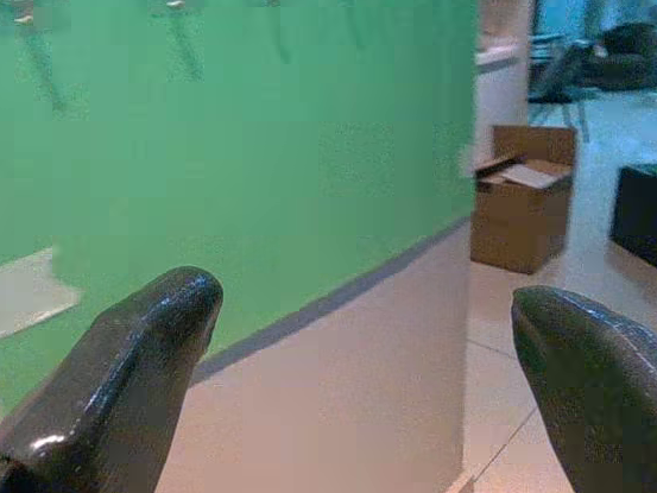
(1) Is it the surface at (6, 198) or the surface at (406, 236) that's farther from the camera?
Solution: surface at (406, 236)
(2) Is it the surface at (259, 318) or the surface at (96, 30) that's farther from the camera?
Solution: surface at (259, 318)
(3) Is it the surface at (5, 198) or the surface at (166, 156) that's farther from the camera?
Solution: surface at (166, 156)
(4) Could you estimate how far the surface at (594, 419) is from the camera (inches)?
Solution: 2.9
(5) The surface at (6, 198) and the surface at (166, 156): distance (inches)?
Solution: 3.8
